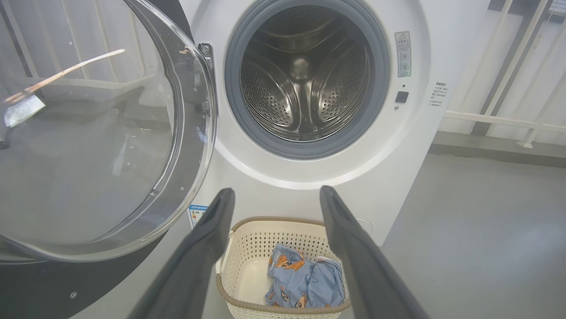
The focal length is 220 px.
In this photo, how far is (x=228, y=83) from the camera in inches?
17.14

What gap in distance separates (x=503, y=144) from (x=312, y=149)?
146.8 cm

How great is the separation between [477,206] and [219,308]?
1.015 metres

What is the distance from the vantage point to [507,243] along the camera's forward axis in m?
0.700

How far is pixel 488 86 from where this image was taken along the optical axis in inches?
48.04

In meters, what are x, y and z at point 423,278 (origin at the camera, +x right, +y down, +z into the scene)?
(0.386, 0.336, 0.584)

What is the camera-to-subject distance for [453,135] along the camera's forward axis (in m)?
1.362

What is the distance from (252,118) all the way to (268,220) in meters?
0.266

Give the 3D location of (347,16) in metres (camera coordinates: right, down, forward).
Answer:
(0.112, -0.236, 0.370)

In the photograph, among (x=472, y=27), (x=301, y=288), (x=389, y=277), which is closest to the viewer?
(x=389, y=277)

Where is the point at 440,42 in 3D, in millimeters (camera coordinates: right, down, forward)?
(279, -197, 376)

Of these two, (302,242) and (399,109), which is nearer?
(399,109)

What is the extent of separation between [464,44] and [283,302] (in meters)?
0.609

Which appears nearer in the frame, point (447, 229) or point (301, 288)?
point (301, 288)

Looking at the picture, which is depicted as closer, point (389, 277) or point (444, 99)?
point (389, 277)

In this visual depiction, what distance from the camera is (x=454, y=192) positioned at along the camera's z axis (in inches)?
36.78

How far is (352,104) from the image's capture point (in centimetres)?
48.2

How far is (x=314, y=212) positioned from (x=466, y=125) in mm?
1374

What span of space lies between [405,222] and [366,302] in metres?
0.837

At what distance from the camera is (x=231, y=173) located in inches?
20.96

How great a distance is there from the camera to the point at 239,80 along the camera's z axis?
17.10 inches

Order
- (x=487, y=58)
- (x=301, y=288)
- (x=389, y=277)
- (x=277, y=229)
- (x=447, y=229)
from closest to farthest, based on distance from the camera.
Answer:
(x=389, y=277)
(x=301, y=288)
(x=277, y=229)
(x=447, y=229)
(x=487, y=58)

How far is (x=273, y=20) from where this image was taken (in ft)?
1.276
